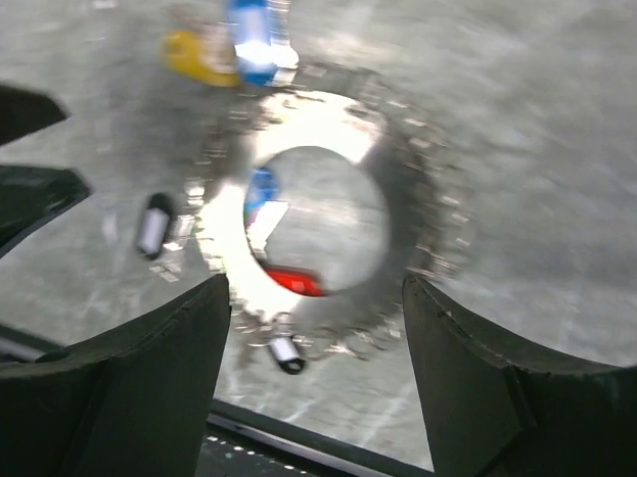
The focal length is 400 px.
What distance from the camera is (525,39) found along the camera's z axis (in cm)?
16.9

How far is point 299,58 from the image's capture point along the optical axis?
203 millimetres

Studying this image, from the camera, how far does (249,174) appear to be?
23.2 centimetres

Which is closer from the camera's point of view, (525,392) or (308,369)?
(525,392)

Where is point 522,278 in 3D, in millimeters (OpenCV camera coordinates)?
(103, 20, 199)

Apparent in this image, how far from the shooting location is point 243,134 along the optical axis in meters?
0.226

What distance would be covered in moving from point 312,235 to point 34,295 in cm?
25.6

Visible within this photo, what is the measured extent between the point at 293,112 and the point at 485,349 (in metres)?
0.167

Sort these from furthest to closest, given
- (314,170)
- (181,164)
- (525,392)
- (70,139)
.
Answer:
(70,139) → (181,164) → (314,170) → (525,392)

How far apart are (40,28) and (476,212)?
11.16 inches

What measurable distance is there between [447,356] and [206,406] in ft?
0.241

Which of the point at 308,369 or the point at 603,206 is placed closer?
the point at 603,206

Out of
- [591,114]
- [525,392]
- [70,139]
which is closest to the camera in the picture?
[525,392]

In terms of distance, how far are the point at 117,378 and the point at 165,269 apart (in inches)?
8.41

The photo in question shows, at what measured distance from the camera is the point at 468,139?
0.617ft

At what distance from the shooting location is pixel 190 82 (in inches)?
8.97

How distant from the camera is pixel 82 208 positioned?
28.5 centimetres

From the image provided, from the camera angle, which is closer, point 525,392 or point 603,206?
point 525,392

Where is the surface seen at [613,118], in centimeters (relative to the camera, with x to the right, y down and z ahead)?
(12.7, -5.1, 16.7)

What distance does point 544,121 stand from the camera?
175 millimetres

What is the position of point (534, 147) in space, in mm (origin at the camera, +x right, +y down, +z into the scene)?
(99, -42, 180)

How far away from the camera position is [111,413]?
0.071 meters

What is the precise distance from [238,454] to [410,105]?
0.275 meters
